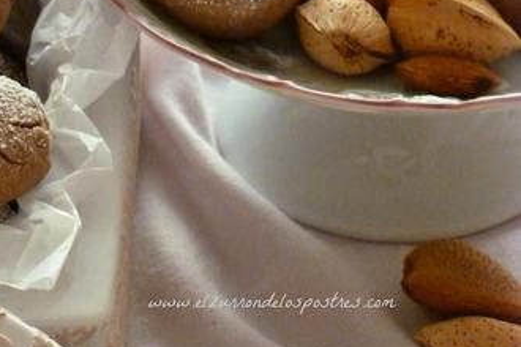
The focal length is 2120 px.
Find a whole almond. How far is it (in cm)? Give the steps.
Position in the image: (447, 76)
Edge pixels: (395, 70), (499, 82)
Apparent size = √((499 − 395)² + (82 − 70)²) = 105 px
Actual size ≈ 2.2 cm
Distance from the camera = focal length × actual size ÷ apparent size = 2120 × 2.2 ÷ 105 = 44.4 cm
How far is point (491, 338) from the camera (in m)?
0.445
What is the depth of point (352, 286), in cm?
46.9
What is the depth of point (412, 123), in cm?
48.1
